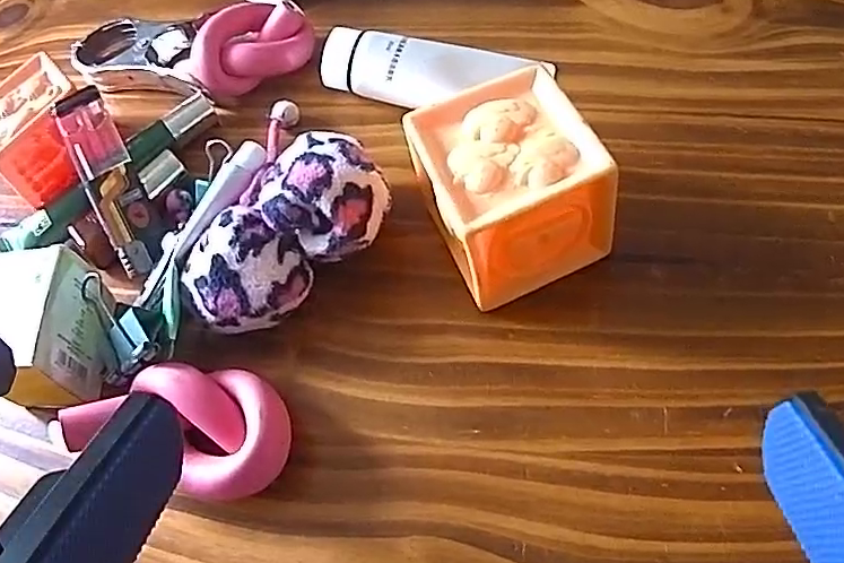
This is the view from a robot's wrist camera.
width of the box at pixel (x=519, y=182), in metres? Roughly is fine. It's about 0.06 m across.
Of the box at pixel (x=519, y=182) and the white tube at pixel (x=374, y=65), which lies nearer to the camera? The box, by the look of it.
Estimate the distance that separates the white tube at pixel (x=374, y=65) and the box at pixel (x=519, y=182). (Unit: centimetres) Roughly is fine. Approximately 11 cm.
